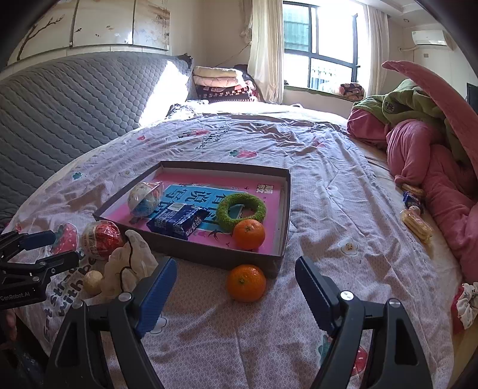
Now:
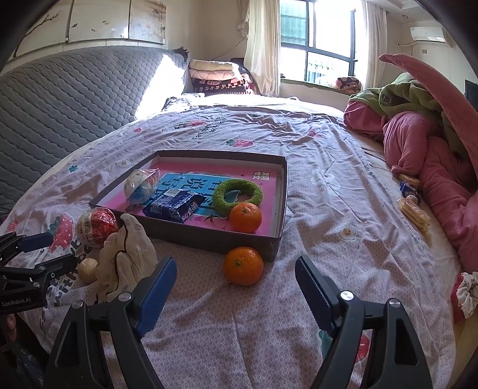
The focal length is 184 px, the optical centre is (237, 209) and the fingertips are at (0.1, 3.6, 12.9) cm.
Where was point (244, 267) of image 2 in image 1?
[247, 285]
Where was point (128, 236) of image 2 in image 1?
[133, 252]
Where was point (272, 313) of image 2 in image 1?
[274, 329]
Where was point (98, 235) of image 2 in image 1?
[102, 248]
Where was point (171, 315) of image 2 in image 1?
[175, 329]
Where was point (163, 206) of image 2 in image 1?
[167, 221]
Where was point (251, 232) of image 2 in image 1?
[254, 250]
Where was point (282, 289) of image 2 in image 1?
[283, 305]
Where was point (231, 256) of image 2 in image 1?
[234, 274]
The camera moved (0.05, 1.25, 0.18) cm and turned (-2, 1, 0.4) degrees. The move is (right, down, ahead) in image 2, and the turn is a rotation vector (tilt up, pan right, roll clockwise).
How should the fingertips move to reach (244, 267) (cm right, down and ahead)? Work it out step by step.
Match in image 1: (247, 285)
Lens distortion: too large to triangulate
Depth: about 16.4 cm
Right of the camera: about 0.7 cm
Down from the camera: about 5.3 cm
From the fingertips = (right, down, depth) - fingertips = (0.7, 5.3, 16.4) - (0.1, 3.6, 12.9) = (0.6, 1.7, 3.5) cm
Would closing now pinch that exact spot? no
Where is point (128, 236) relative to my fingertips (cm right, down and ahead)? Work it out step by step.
Match in image 1: (133, 252)
Lens distortion: too large to triangulate
Depth: about 15.4 cm
Right of the camera: about -10.5 cm
Down from the camera: about 2.6 cm
From the fingertips = (right, down, depth) - fingertips = (-10.5, 2.6, 15.4) - (0.1, 3.6, 12.9) = (-10.6, -1.0, 2.5) cm
Would closing now pinch that exact spot? no
